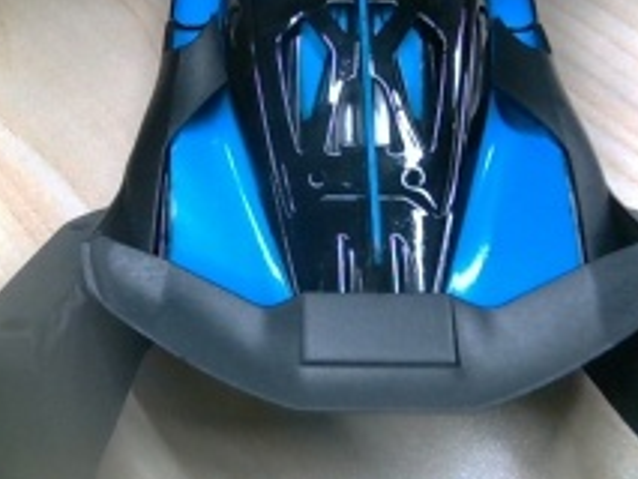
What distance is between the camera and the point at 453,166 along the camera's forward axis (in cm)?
7.8

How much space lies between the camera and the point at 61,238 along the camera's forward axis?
0.082m

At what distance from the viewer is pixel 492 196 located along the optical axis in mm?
77

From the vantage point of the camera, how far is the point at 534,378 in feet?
0.207

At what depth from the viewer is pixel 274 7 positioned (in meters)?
0.084

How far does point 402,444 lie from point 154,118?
0.059 m

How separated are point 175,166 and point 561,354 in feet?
0.155

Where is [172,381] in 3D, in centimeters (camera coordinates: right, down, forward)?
(-2.3, 2.2, 10.2)

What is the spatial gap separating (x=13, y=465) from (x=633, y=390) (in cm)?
7.0

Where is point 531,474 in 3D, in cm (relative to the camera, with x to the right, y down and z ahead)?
(3.1, 3.4, 9.7)

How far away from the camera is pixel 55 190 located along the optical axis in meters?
0.118

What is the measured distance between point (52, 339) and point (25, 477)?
0.015 metres

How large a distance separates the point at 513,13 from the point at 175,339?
6.6 cm

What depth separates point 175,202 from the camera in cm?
7.5

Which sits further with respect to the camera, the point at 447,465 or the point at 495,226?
the point at 447,465

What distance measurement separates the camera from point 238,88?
0.271 feet

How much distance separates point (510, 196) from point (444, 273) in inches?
0.51

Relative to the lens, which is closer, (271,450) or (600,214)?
(600,214)

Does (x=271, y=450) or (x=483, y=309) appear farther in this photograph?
(x=271, y=450)

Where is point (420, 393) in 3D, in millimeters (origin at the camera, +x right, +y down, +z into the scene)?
(9, 14, 62)

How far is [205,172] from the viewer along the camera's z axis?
0.254 feet
